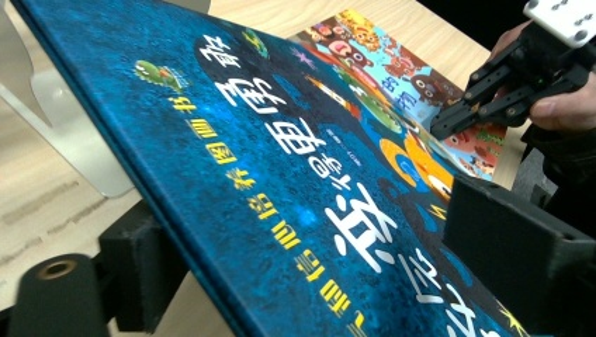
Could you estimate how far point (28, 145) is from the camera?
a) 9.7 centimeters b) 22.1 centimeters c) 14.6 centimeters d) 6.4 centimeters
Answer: b
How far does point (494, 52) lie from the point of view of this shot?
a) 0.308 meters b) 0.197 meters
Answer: a
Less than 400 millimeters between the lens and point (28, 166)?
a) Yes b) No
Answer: a
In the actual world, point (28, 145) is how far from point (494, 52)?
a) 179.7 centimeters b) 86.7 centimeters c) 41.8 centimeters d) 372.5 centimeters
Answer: c
